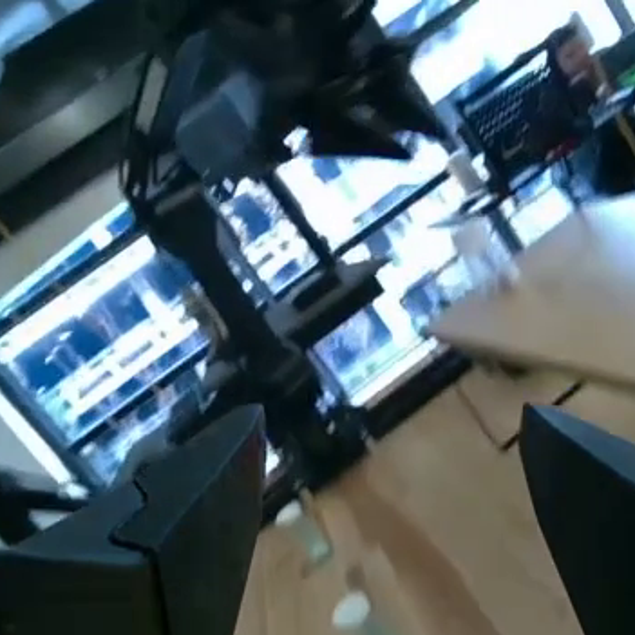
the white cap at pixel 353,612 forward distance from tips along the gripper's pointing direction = 203 mm
